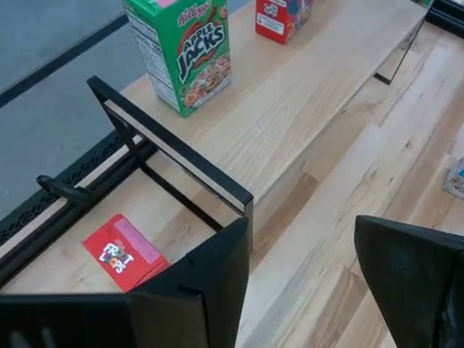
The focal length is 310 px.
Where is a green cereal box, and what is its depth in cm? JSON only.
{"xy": [179, 27], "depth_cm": 24.3}
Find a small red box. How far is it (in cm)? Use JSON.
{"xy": [130, 259], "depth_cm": 28.0}
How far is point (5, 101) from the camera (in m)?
1.472
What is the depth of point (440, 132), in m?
0.540
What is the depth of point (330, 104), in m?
0.350
